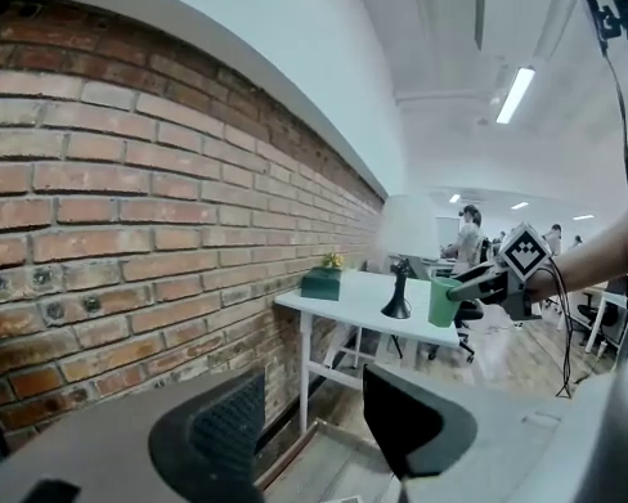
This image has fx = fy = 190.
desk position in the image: x=357, y=301
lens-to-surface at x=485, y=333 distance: 187 centimeters.
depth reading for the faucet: Not in this picture.
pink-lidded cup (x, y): Not in this picture.
